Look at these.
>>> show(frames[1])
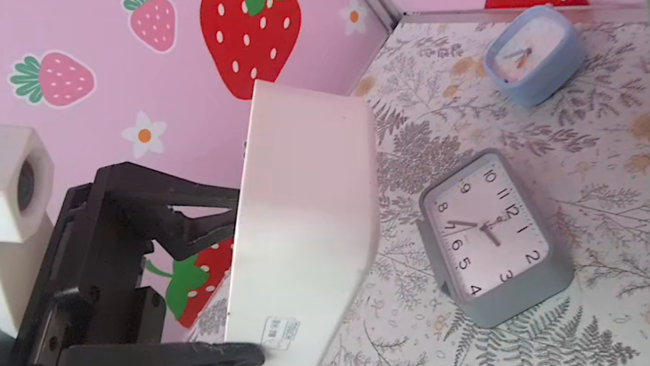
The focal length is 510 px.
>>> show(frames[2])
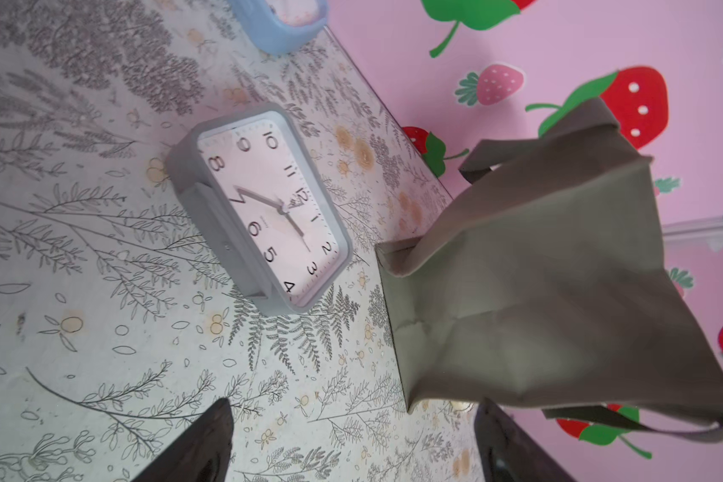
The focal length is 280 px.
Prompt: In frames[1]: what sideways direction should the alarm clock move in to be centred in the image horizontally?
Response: left

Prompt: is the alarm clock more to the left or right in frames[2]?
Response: left

